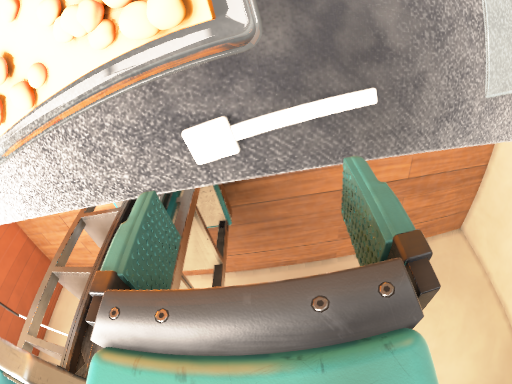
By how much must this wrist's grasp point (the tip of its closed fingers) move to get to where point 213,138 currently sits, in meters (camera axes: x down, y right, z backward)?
(-0.061, -0.042, -0.124)

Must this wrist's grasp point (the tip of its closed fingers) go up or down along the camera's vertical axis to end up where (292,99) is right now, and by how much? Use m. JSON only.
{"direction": "up", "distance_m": 0.097}

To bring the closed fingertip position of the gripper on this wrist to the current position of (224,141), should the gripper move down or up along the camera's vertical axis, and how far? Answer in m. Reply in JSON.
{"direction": "up", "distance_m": 0.058}

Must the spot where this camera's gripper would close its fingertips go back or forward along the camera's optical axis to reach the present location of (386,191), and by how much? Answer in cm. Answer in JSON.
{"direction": "back", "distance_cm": 4.0}

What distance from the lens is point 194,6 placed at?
0.507ft

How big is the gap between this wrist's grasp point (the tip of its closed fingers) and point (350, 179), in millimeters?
51

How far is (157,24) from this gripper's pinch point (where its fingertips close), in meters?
0.147

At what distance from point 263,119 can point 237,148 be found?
42 millimetres

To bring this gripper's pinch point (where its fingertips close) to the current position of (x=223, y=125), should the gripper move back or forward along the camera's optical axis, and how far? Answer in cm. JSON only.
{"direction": "forward", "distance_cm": 11.4}

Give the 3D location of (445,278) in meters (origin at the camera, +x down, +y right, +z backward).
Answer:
(0.579, 1.269, -1.295)

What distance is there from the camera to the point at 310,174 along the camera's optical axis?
3.933 ft

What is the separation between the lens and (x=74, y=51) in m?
0.164

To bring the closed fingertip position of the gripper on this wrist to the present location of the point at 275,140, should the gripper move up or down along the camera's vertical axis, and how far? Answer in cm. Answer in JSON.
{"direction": "up", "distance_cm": 6.1}

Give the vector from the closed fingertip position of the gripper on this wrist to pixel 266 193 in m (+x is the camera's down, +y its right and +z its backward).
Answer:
(0.002, 0.055, -1.139)

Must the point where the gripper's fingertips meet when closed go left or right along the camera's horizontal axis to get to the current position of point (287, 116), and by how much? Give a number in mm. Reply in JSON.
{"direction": "right", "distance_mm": 34}

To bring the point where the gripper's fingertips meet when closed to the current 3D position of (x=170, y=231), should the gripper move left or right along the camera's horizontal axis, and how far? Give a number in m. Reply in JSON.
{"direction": "left", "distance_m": 0.045}

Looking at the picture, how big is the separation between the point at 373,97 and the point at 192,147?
19.7 cm

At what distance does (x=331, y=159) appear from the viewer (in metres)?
0.284

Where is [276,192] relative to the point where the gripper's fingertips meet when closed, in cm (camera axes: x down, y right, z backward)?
(-0.3, 10.5, -113.6)

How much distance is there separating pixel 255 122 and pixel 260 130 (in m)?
0.010
